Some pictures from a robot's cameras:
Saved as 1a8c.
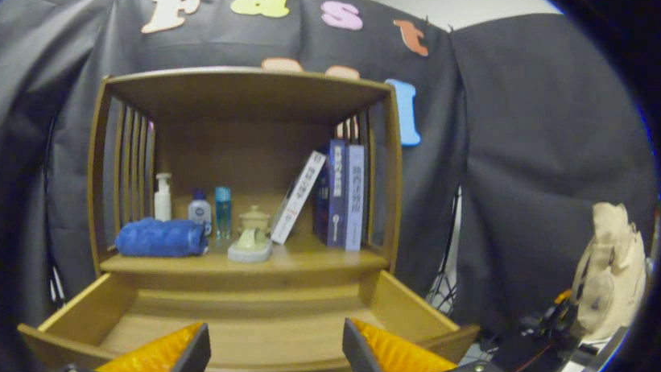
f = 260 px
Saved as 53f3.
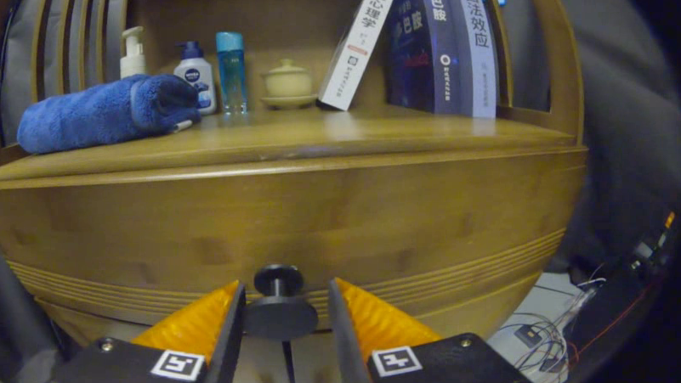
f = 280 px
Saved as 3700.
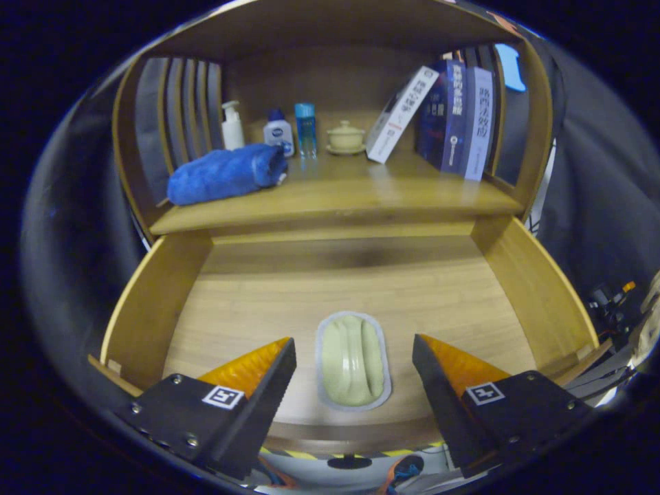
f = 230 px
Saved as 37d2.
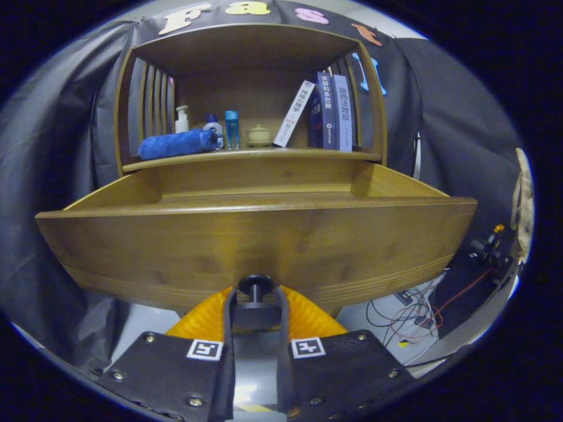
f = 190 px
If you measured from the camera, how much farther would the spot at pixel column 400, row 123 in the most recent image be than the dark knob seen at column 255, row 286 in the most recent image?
Approximately 616 mm.

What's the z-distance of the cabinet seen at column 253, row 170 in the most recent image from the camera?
Approximately 420 mm.

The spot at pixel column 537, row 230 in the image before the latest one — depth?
Approximately 811 mm.

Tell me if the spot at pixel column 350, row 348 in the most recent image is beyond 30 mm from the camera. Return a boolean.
True

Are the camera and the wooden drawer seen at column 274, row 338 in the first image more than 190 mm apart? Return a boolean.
True

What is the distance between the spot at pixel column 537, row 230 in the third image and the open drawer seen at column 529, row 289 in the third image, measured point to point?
Approximately 1052 mm.

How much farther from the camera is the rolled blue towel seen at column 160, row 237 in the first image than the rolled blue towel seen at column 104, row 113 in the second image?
241 mm.

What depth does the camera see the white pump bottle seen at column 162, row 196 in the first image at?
Approximately 562 mm.

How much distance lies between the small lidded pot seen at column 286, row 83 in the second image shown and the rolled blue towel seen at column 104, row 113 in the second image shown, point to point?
Approximately 242 mm.

